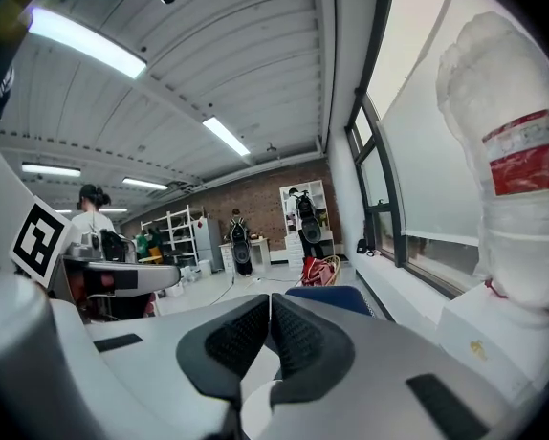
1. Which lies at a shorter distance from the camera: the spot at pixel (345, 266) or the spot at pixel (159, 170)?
the spot at pixel (345, 266)
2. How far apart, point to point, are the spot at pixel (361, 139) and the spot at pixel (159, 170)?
4.50m
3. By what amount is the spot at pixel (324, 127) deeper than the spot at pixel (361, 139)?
0.41m
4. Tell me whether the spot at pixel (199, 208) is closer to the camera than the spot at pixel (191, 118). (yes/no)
no
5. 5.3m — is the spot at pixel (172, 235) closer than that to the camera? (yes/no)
yes
